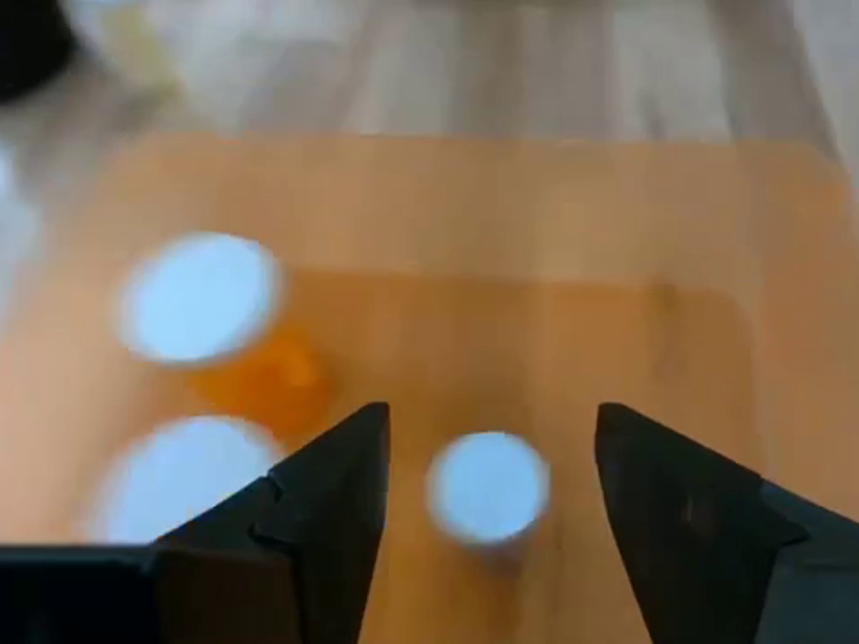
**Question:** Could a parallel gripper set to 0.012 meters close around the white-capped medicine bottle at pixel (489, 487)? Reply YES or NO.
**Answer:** NO

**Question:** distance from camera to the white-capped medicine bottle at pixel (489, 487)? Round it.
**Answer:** The white-capped medicine bottle at pixel (489, 487) sits about 14 centimeters away.

